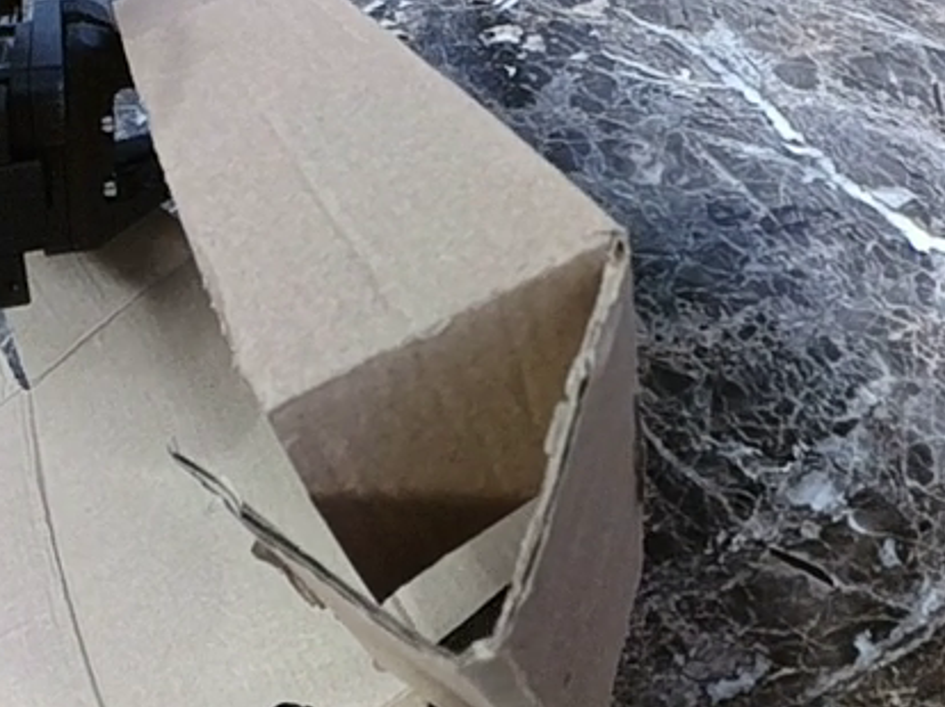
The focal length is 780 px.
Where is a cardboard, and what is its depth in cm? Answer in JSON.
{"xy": [421, 295], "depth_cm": 9.7}
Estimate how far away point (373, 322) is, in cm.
9.5
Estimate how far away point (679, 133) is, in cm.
24.2
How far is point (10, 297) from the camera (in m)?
0.18
